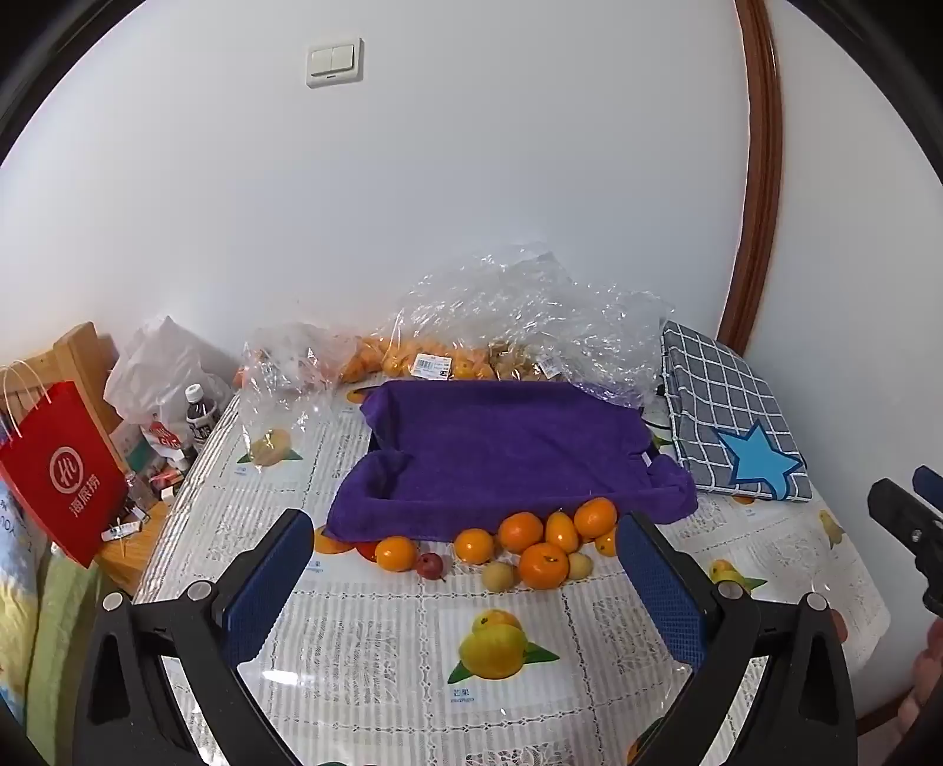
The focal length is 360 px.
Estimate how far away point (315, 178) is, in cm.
45.7
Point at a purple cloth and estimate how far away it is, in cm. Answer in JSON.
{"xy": [466, 453], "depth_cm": 42.0}
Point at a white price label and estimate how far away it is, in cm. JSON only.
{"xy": [434, 368], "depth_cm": 53.5}
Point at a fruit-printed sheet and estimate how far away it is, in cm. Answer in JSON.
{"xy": [358, 674], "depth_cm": 21.3}
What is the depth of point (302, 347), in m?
0.466
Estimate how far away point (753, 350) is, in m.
0.601
